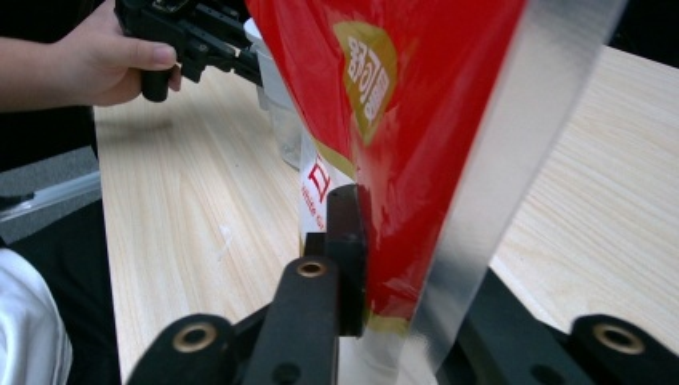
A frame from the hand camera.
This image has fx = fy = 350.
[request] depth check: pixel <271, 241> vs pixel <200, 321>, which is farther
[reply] Pixel <271, 241>
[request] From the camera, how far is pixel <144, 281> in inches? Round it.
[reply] 9 in
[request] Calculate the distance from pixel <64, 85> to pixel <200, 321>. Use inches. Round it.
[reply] 14 in
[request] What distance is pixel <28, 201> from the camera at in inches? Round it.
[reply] 46 in
